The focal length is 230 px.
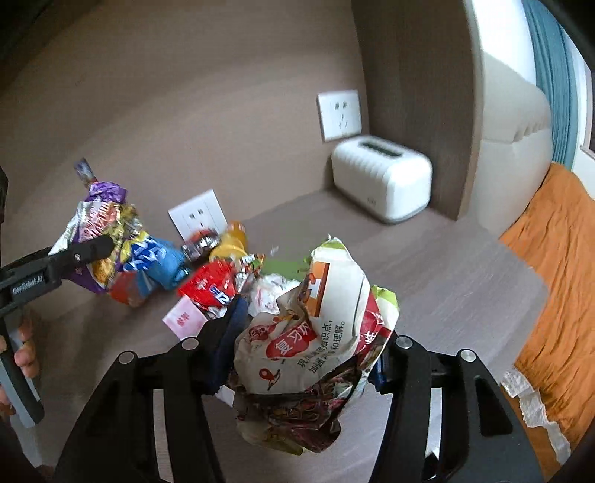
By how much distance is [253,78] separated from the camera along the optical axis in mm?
280

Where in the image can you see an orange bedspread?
[557,282]

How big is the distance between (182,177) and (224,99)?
141mm

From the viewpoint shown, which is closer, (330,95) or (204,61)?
(204,61)

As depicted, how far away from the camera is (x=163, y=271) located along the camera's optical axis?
0.278 metres

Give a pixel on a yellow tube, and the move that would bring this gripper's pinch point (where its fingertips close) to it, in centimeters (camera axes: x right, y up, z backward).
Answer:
[232,238], offset (-9.0, 4.5, -18.8)

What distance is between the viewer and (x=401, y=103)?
0.301 m

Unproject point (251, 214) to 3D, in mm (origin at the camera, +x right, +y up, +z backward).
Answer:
(-82, 56, -423)

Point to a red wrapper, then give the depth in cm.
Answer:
(209,286), 23.6 cm

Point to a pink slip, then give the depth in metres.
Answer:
(185, 318), 0.231 metres

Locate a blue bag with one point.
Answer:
(151, 261)

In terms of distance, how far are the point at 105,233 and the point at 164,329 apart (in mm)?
175

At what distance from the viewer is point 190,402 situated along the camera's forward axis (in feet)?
0.152

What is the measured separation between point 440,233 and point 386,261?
11.1 centimetres

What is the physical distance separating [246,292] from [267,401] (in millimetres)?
182

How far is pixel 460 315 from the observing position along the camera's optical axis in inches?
8.07

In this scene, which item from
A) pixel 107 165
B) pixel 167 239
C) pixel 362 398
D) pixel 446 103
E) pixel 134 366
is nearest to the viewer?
pixel 134 366

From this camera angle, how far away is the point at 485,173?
0.381 m

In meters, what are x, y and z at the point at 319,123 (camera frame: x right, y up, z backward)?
(0.044, 0.219, -0.371)

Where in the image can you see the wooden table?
(446, 282)

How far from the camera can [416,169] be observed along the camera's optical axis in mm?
292

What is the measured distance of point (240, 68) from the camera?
0.263m

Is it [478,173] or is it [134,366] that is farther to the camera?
[478,173]
